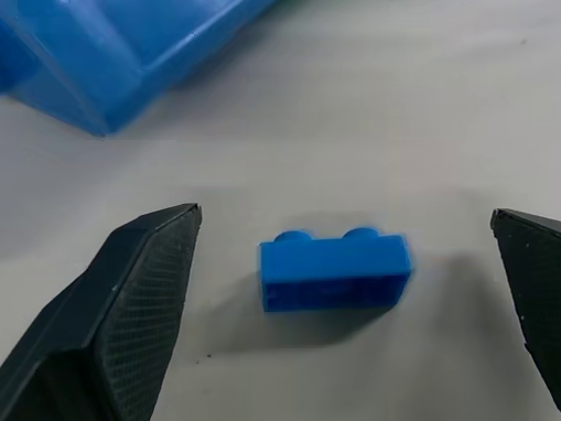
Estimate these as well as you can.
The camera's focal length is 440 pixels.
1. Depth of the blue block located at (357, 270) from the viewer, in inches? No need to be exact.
4 inches
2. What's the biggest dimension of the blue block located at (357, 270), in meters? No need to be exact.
0.03 meters
